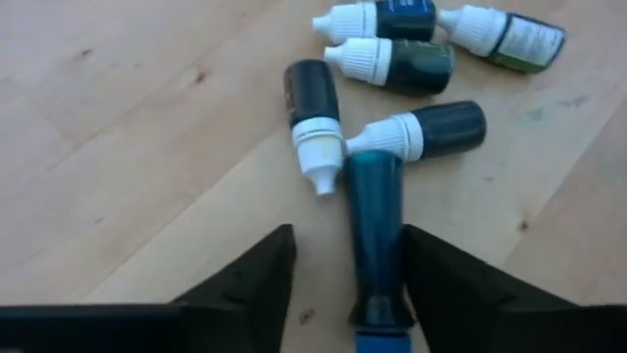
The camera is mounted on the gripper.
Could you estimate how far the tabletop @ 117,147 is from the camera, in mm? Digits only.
118
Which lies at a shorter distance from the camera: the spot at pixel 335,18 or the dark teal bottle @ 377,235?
dark teal bottle @ 377,235
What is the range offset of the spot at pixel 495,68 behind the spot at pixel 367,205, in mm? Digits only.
38
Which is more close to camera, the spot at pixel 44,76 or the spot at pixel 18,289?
spot at pixel 18,289
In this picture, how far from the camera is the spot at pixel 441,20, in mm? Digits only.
131
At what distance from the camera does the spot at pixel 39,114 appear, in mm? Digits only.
120
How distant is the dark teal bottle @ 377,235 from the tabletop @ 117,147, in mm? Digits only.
100
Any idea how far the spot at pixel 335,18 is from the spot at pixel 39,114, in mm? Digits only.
120
